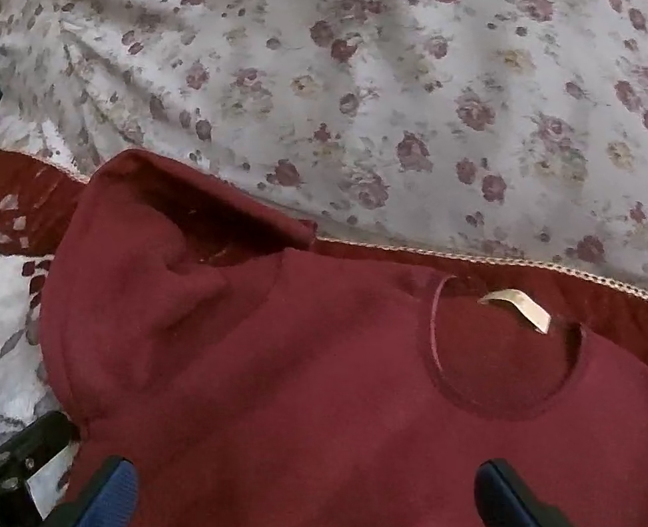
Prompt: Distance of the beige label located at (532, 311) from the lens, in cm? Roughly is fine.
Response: 24 centimeters or so.

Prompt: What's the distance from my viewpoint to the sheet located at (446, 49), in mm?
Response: Looks like 282 millimeters.

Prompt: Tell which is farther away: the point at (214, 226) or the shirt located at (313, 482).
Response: My answer is the point at (214, 226).

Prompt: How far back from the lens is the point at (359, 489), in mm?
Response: Close to 158 millimeters.

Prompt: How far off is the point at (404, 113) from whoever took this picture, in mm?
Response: Somewhere near 306 millimeters.

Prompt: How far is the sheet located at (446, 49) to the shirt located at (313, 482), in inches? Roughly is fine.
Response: Roughly 12 inches in a straight line.

